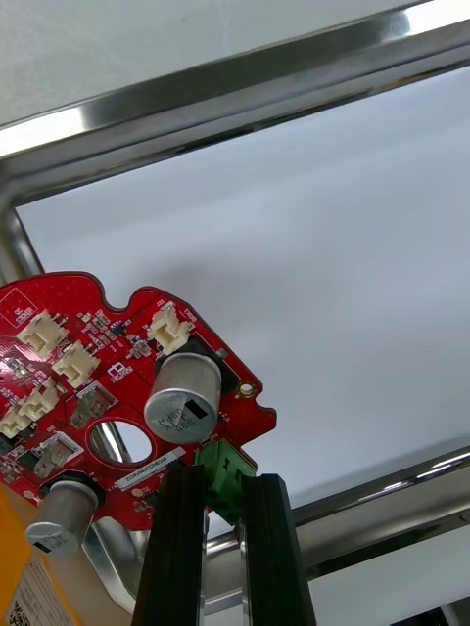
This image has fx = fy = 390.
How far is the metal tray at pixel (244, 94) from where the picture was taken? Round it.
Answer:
around 14 cm
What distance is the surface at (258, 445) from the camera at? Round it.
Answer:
around 22 cm
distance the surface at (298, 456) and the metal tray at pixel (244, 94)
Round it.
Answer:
around 19 cm
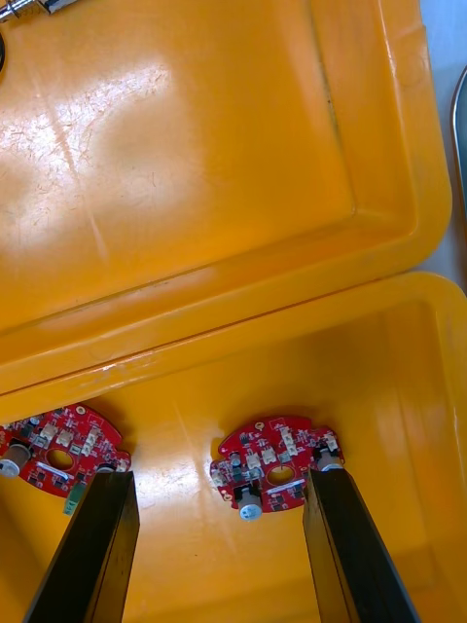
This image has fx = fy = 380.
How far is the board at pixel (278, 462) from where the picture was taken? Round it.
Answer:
around 26 cm
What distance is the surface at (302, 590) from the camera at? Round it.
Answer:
around 31 cm
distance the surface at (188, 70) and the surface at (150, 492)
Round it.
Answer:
around 28 cm
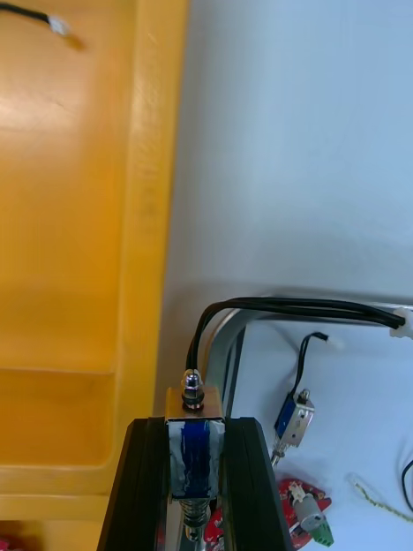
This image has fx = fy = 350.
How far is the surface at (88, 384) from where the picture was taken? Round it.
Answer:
around 20 cm
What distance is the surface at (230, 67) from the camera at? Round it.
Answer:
around 17 cm
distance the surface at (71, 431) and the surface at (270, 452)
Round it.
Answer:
around 14 cm
